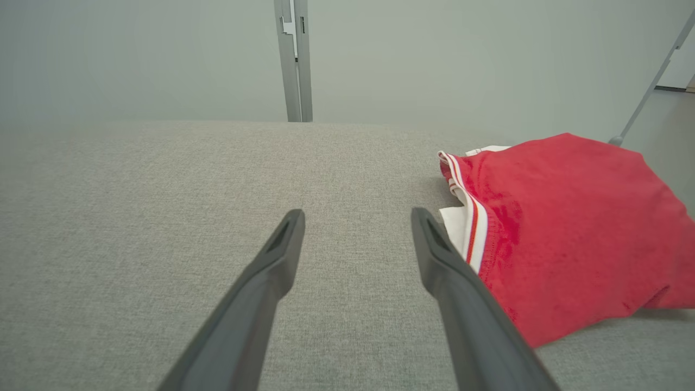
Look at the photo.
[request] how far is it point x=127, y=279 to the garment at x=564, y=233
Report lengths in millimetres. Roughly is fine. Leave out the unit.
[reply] 328
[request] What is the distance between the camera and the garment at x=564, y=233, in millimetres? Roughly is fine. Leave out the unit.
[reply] 192
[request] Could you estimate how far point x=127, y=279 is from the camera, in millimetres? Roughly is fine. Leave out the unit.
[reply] 197
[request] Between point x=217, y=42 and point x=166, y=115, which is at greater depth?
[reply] point x=166, y=115
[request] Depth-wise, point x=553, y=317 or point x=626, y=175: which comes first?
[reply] point x=553, y=317
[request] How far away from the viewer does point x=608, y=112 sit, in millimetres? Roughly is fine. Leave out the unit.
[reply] 757
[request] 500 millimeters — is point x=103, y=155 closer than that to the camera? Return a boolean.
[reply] True
